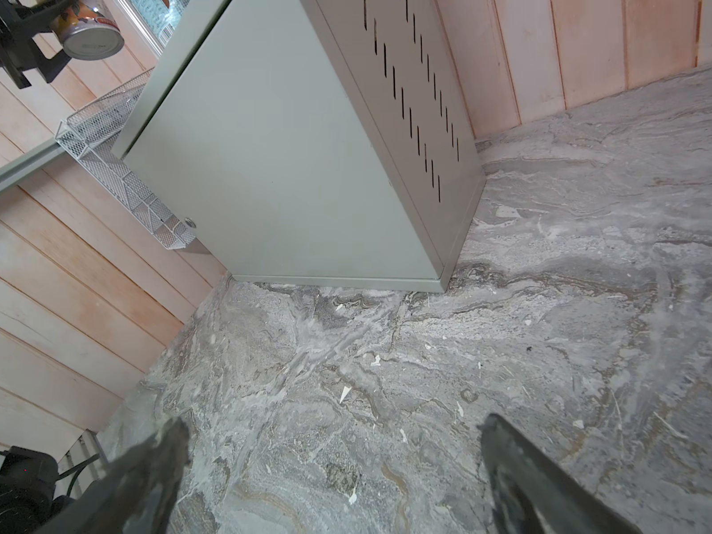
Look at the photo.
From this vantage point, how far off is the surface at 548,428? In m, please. 0.231 m.
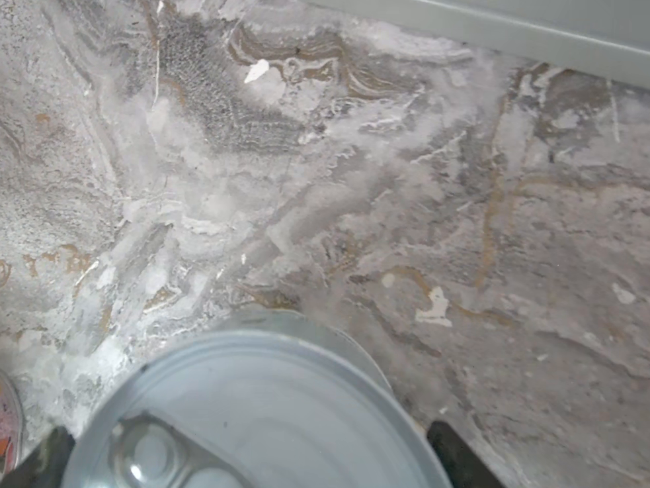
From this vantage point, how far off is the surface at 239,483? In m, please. 0.083 m.
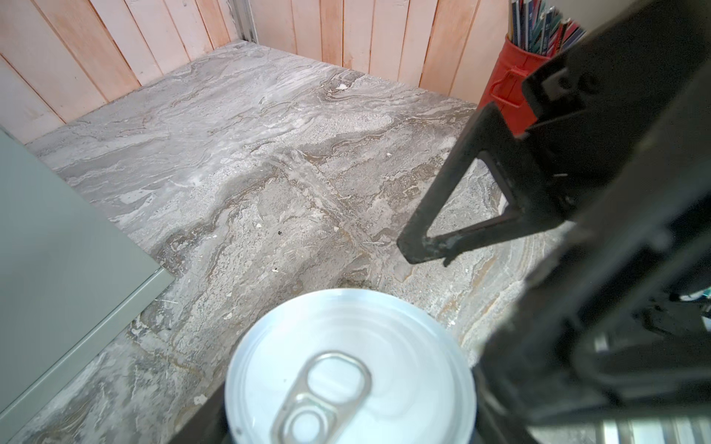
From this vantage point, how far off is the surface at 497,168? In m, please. 0.122 m.
